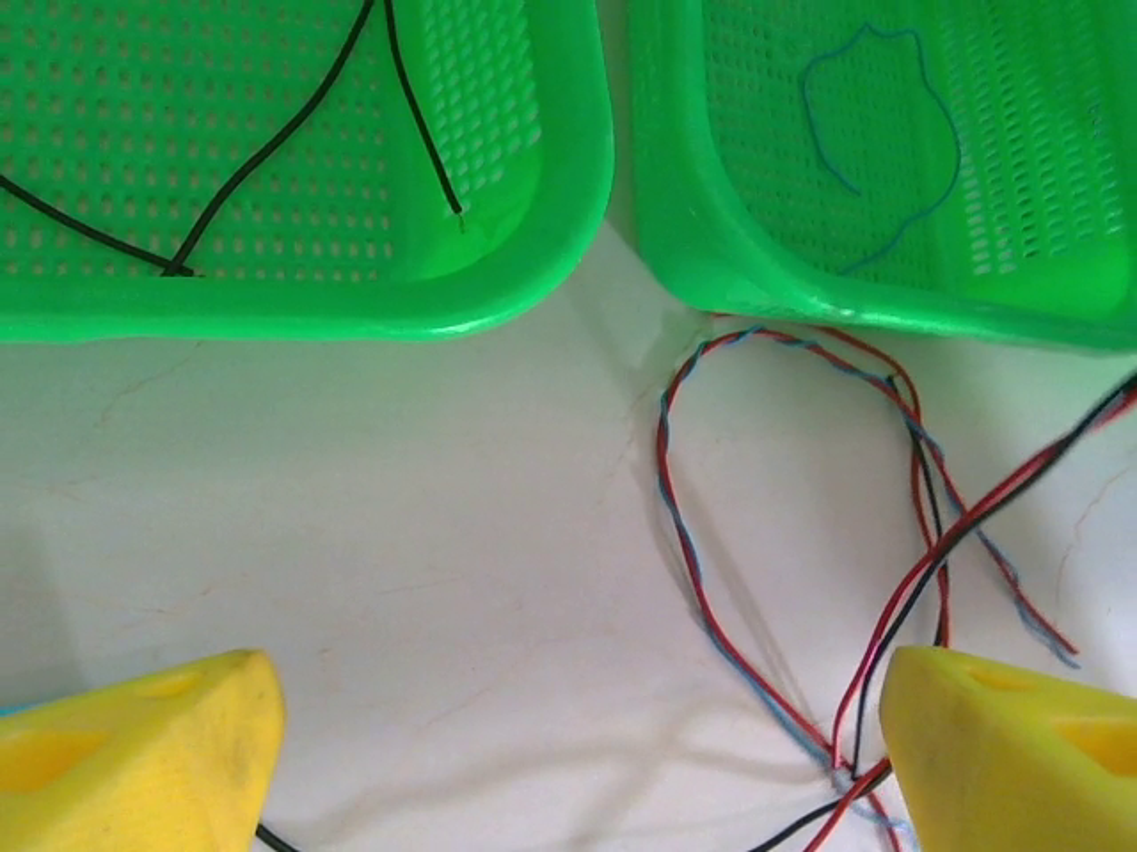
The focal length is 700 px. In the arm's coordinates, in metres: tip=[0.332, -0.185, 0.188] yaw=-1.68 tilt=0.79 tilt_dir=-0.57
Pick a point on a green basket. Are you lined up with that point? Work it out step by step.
Green basket: at (135, 102)
Spot straight below the gripper: (384, 632)
Error right in the picture ≈ -0.097 m
Error up in the picture ≈ 0.180 m
Picture right, in the arm's axes = (cos(yaw), sin(yaw)) = (cos(-1.68), sin(-1.68)) = (-0.109, -0.994)
Picture up, in the arm's axes = (-sin(yaw), cos(yaw)) = (0.994, -0.109)
Move = error right · picture right + error up · picture up = -0.097 · (-0.109, -0.994) + 0.180 · (0.994, -0.109) = (0.189, 0.077) m
Target = tip + move = (0.332, -0.185) + (0.189, 0.077) = (0.521, -0.108) m
Distance to move = √(0.189² + 0.077²) = 0.204 m
Lined up (within 0.02 m)? 0.204 ≥ 0.02, so no
